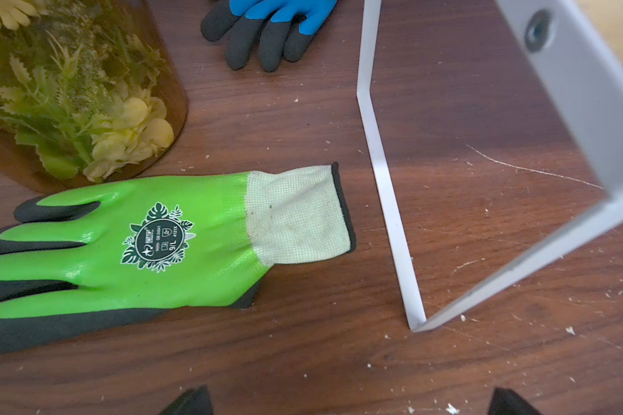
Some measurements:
(1) How far left or right should I steer the arm to line up with the green glove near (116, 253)?
Solution: 14.0 centimeters to the left
(2) Report the distance the green glove lies ahead of the fingertips along the gripper's heading.
Solution: About 9.2 centimeters
